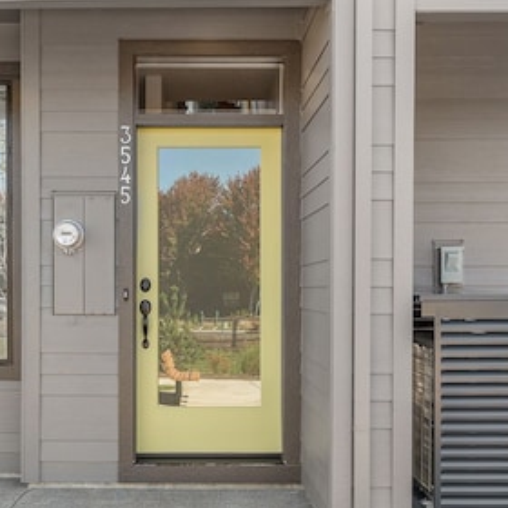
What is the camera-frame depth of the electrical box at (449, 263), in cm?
381.6
